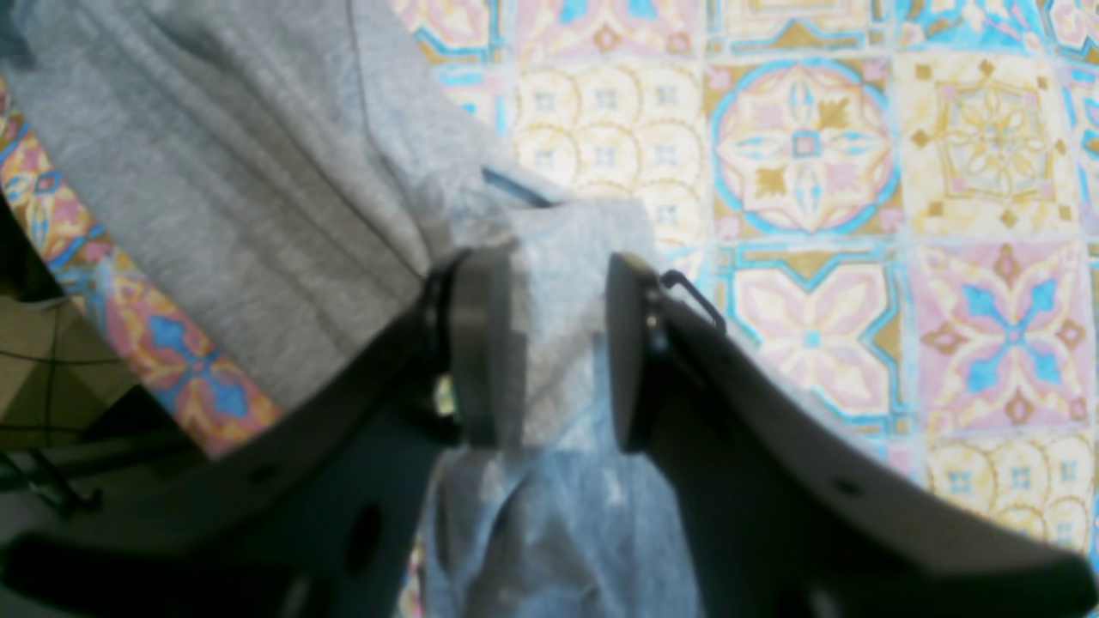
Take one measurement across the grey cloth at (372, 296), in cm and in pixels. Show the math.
Actual span ≈ 14.5 cm
Edge pixels: (263, 388), (523, 171)
Span in the image = sqrt((523 - 263)^2 + (388 - 171)^2) = 339 px
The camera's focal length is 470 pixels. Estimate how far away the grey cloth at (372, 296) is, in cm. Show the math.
Distance = focal length * actual span / span in the image = 470 * 14.5 / 339 = 20.1 cm
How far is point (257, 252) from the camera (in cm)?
20.7
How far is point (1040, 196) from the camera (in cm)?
21.0
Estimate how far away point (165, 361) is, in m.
0.204
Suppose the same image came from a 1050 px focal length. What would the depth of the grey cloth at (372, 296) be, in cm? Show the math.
Distance = focal length * actual span / span in the image = 1050 * 14.5 / 339 = 44.9 cm
